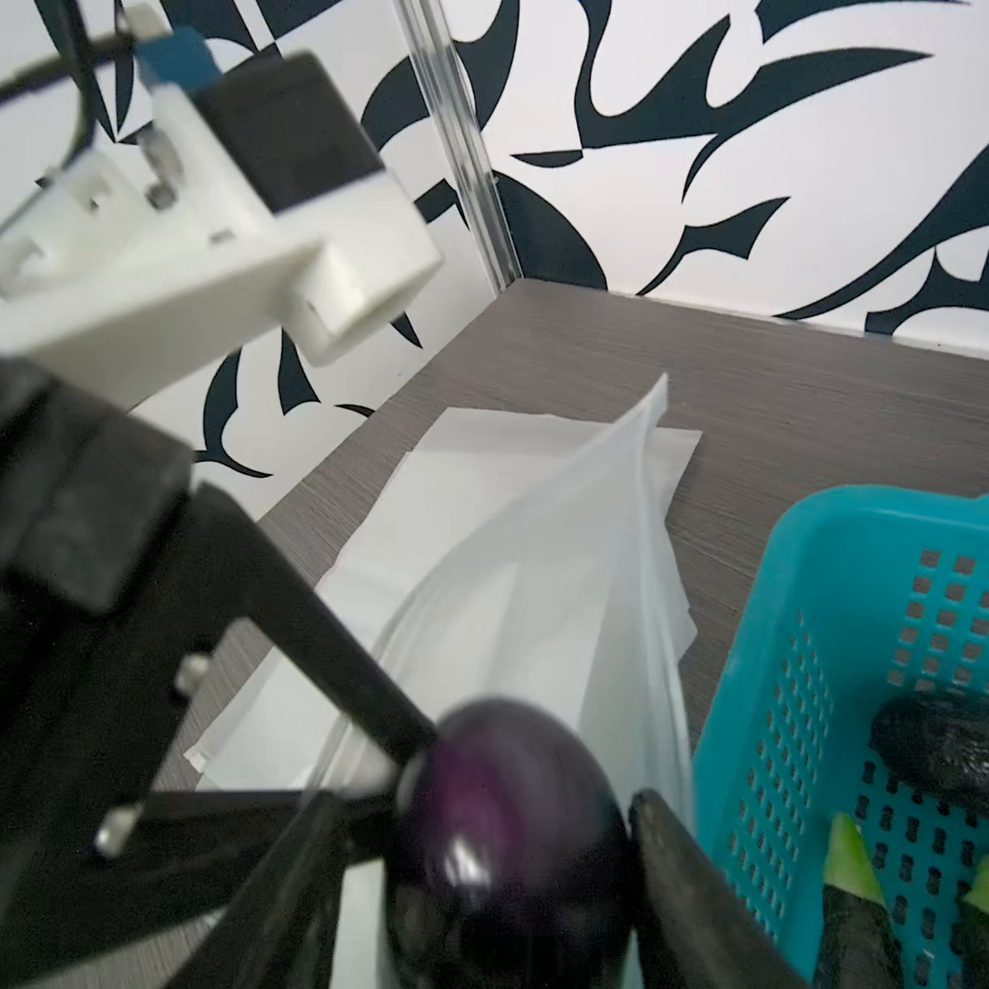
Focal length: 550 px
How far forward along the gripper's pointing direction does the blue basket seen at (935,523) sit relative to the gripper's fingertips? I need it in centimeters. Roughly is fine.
12 centimeters
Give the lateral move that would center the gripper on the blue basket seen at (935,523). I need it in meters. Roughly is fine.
right by 0.16 meters
